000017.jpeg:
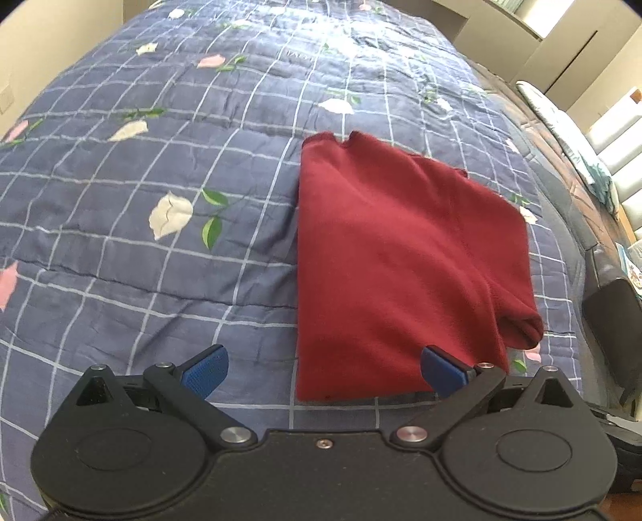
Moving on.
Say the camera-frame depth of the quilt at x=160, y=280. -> 22.5 centimetres
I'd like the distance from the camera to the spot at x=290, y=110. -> 36.6 centimetres
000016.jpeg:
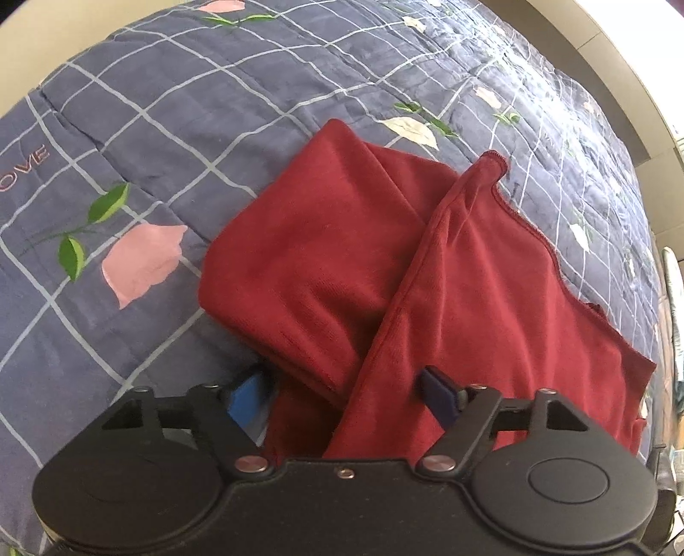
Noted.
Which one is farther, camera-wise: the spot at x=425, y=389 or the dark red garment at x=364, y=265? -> The dark red garment at x=364, y=265
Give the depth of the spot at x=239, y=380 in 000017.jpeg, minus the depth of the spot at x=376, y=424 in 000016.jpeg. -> 8.0 centimetres
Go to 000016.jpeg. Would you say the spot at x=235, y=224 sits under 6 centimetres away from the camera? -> No
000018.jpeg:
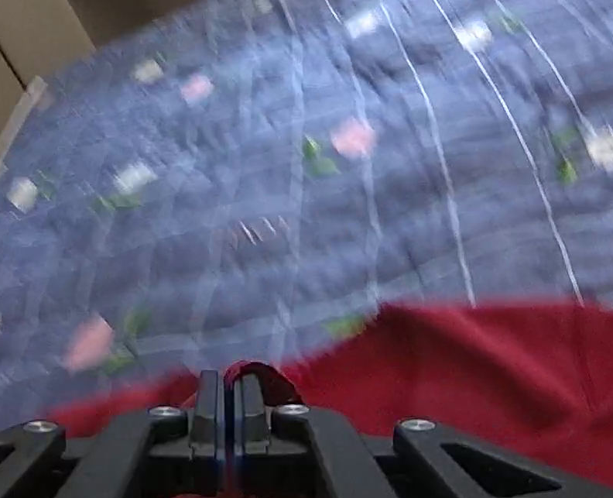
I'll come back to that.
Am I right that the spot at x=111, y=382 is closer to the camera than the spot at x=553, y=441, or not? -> No
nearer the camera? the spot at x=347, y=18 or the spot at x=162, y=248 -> The spot at x=162, y=248
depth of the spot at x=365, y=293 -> 39.8 centimetres
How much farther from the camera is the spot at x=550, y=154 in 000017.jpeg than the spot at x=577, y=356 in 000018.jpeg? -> 43.3 centimetres
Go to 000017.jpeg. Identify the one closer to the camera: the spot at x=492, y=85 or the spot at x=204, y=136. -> The spot at x=204, y=136
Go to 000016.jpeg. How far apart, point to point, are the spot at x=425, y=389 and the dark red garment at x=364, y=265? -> 7.0 centimetres
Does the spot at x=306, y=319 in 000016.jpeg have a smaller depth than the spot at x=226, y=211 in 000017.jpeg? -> Yes
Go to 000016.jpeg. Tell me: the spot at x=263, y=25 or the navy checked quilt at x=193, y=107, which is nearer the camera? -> The navy checked quilt at x=193, y=107
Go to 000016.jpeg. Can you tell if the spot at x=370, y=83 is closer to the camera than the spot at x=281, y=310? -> No
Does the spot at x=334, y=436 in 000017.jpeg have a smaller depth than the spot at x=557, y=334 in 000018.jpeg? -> Yes
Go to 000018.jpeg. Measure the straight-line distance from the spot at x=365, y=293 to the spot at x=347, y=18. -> 49.1 centimetres
